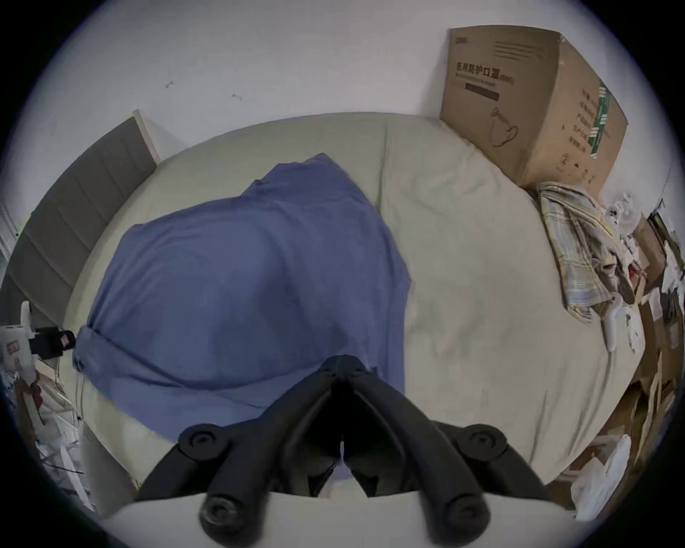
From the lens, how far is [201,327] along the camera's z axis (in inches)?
7.44

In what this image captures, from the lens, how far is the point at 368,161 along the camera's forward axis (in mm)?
383

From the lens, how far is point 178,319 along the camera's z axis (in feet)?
0.632

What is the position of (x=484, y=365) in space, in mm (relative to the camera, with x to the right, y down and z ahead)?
(148, 95, 164)

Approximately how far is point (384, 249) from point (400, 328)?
0.096 m

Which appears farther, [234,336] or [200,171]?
[200,171]

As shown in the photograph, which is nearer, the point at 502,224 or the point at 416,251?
the point at 416,251

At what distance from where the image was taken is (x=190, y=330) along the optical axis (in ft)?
0.610

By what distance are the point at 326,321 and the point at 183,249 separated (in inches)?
9.96

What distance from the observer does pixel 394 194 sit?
0.313m

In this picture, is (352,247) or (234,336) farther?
(352,247)

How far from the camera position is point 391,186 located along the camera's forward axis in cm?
32.7

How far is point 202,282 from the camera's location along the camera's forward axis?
0.724 feet

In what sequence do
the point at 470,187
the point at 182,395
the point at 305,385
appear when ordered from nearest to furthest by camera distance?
the point at 305,385 → the point at 182,395 → the point at 470,187

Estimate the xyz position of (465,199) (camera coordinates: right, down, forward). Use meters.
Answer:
(0.226, -0.138, 0.314)

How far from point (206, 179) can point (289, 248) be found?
0.379 m

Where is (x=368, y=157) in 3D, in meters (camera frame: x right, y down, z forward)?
(0.056, -0.256, 0.394)

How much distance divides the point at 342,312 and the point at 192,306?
183mm

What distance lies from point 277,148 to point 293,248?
0.387m

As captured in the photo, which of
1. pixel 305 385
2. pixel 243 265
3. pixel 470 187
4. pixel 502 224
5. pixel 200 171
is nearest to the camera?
pixel 305 385

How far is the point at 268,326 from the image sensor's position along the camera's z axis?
0.630 feet

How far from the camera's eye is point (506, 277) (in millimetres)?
222

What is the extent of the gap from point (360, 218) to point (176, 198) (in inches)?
18.24
